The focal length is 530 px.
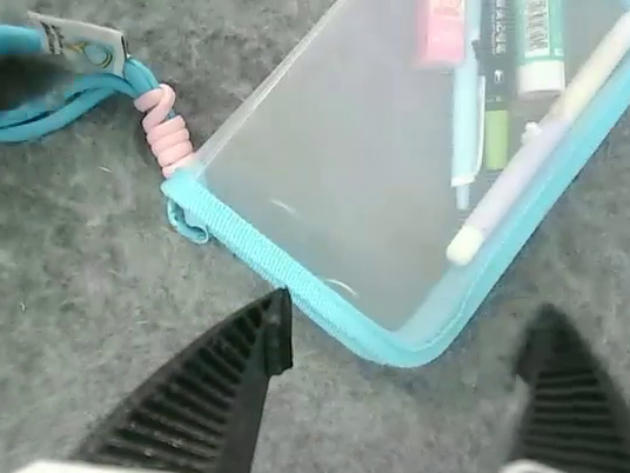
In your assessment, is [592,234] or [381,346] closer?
[381,346]

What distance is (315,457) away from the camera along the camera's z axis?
231mm

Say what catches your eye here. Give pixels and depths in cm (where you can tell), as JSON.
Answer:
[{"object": "clear pouch", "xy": [328, 177]}, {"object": "green-labelled stick", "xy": [540, 18], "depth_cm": 23.5}, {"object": "pink coil", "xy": [165, 131], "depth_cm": 20.9}, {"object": "stationery", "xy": [504, 47], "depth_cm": 23.5}, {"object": "pink eraser", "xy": [446, 1], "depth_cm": 23.1}, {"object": "cream pencil", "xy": [551, 135], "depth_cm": 23.3}]

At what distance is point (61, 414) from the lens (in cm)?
21.8

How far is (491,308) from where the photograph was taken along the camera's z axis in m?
0.24

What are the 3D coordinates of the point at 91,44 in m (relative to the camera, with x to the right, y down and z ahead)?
(-0.082, -0.070, 0.194)

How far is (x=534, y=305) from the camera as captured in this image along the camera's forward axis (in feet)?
0.79

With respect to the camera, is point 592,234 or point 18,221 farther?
point 592,234

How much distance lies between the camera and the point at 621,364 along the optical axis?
24.7 cm

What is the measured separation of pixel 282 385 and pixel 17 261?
0.12m

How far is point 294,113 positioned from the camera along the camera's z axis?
0.23m

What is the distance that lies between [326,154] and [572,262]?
0.404ft

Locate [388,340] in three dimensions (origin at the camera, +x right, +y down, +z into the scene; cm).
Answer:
(2.8, 4.0, 20.6)

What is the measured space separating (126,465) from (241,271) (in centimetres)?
14.7

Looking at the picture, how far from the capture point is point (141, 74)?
20.4cm

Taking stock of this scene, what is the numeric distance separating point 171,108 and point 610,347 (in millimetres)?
221

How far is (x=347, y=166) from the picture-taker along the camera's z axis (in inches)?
9.05
